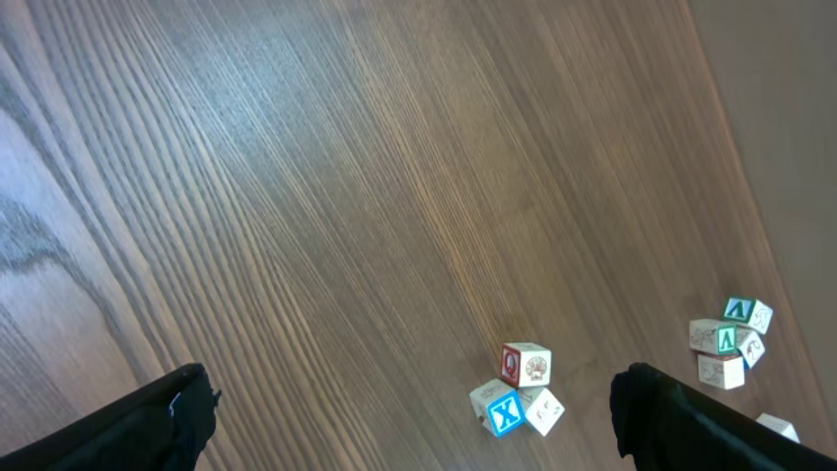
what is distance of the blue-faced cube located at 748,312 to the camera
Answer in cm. 45.3 centimeters
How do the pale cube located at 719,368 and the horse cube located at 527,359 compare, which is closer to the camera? the horse cube
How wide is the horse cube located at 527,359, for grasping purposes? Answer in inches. 1.6 inches
